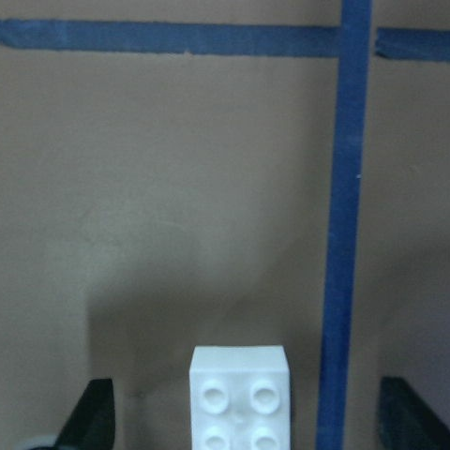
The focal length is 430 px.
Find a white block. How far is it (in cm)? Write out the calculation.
Location: (238, 383)
Edges: (190, 397), (289, 397)
Size in the image = 289 - 190 = 99 px
Actual size ≈ 3.2 cm
Distance = focal length * actual size / size in the image = 430 * 3.2 / 99 = 13.9 cm
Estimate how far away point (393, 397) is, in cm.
13.4
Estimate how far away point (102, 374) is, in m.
0.17
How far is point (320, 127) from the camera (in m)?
0.15
